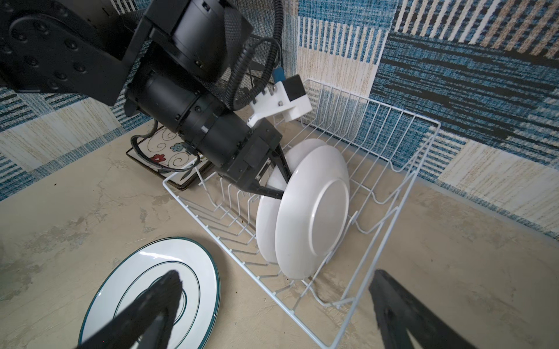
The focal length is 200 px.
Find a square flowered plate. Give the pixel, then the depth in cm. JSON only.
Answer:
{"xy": [163, 151], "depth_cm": 50.7}

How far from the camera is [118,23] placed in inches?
6.62

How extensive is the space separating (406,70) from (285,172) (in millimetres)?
349

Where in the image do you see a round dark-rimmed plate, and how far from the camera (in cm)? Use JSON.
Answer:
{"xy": [194, 272], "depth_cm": 34.3}

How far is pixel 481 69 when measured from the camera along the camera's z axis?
326mm

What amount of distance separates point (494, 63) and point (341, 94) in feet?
0.88

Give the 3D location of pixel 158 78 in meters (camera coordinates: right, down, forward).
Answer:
(-0.101, -0.075, 0.168)

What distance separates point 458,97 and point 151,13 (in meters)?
0.48

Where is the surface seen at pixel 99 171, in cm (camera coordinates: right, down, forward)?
(-47.3, -0.2, 52.4)

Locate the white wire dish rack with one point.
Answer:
(396, 211)

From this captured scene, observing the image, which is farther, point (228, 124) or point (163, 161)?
point (163, 161)

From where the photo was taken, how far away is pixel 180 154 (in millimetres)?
500

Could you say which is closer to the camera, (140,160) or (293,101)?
(293,101)

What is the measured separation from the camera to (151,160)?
472 mm

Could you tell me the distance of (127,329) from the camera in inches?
2.50

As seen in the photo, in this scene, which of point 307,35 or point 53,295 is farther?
point 307,35

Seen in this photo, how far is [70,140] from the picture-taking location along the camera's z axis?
58.8 cm

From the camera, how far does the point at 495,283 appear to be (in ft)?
1.06

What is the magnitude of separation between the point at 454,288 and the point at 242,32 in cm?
45.6

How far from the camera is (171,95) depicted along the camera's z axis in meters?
0.17
